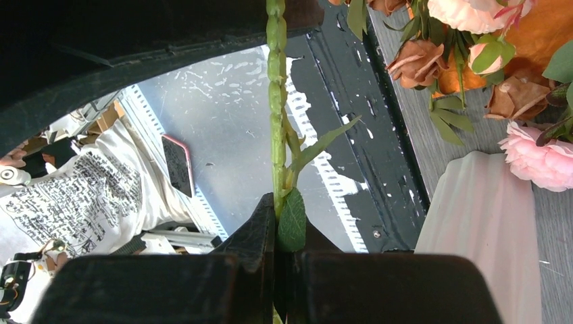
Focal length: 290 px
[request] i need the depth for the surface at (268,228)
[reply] Somewhere near 92 millimeters.
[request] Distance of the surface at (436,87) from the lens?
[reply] Its depth is about 279 millimeters.
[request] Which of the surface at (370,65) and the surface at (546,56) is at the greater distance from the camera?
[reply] That's the surface at (370,65).
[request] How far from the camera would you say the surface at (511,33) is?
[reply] I'd say 230 millimeters.
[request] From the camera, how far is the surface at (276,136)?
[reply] Close to 94 millimeters.
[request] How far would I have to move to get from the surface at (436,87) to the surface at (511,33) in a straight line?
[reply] About 68 millimeters.
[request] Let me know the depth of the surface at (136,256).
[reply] About 34 millimeters from the camera.
